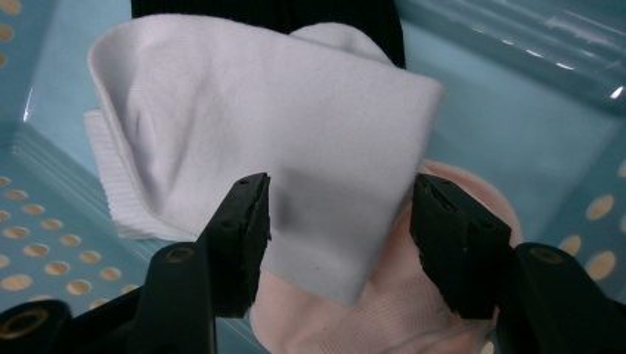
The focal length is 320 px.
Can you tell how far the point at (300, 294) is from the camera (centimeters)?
13.2 centimeters.
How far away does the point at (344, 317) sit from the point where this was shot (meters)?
0.128 meters.
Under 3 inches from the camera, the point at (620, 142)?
No.
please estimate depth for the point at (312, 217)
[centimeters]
9.2 centimeters.
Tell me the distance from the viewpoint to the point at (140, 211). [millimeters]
157 millimeters.
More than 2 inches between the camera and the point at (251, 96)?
Yes.
